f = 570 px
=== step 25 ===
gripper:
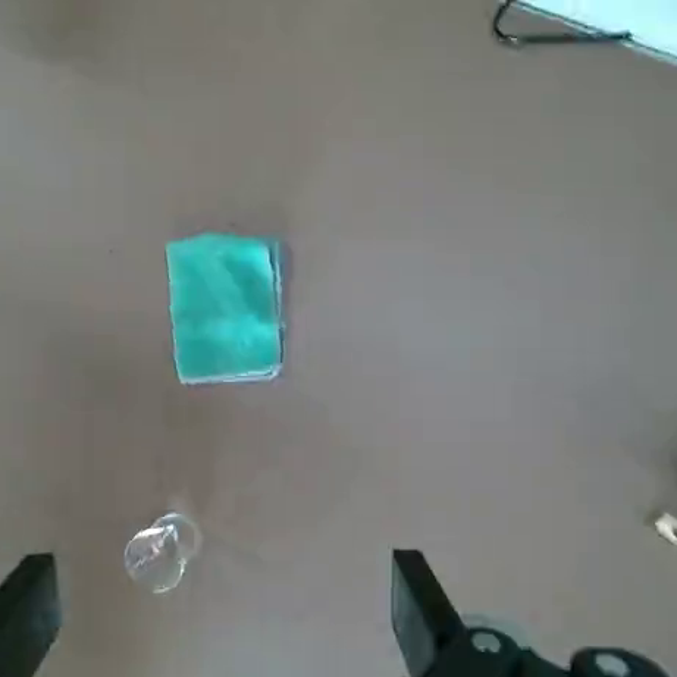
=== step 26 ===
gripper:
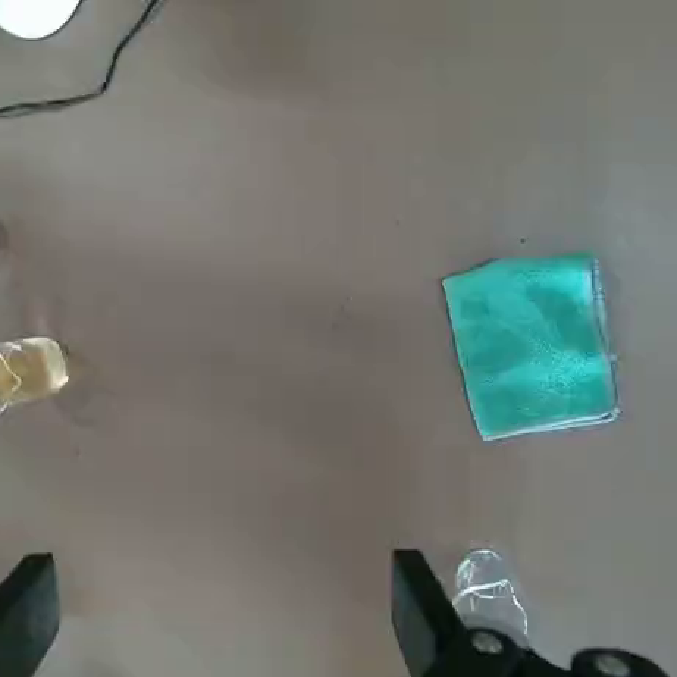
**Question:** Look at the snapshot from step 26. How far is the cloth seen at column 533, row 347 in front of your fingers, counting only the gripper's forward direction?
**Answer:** That'd be 0.316 meters.

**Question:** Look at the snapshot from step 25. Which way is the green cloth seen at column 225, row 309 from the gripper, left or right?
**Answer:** The answer is left.

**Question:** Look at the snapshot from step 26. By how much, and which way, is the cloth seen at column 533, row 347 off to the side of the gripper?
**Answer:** Estimate: 0.232 meters to the right.

